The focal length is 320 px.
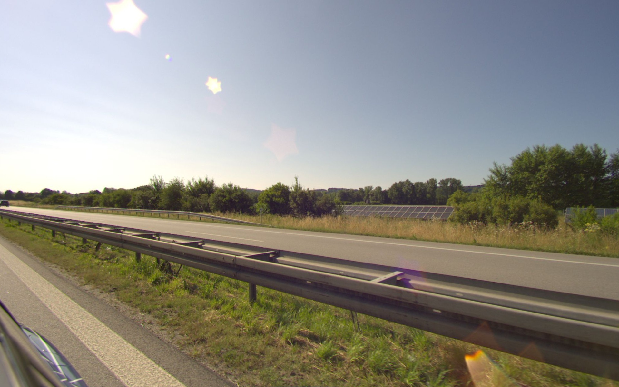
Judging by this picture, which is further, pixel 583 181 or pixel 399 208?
pixel 583 181

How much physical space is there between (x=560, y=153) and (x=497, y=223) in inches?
2347

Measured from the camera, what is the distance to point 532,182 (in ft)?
215

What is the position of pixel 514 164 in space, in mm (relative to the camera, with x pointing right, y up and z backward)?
(44641, 5807, -68509)

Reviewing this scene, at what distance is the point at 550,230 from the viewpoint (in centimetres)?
1816

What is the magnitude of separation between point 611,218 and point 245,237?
2033 cm

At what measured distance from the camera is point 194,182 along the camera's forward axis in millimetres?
50462

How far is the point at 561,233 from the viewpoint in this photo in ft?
59.2

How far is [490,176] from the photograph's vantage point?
71.8m

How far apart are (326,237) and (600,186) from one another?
3088 inches

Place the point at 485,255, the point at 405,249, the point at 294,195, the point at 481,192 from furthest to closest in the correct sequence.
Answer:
the point at 481,192, the point at 294,195, the point at 405,249, the point at 485,255

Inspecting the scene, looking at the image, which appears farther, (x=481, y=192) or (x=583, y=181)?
(x=481, y=192)

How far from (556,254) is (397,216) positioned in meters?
26.6

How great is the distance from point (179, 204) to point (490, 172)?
64.6 metres

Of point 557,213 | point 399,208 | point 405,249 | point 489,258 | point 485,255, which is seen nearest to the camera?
point 489,258

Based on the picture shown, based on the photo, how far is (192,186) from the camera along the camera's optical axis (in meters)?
51.3

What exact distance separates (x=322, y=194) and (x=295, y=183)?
4.44 m

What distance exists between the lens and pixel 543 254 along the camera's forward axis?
35.0ft

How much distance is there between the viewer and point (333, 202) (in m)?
32.0

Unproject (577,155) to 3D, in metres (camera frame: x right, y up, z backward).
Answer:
(55.58, 7.21, -65.56)

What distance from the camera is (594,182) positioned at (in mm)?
61445

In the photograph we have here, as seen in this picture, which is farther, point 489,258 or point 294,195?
point 294,195

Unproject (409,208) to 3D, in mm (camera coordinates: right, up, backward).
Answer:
(14881, -2193, -45529)
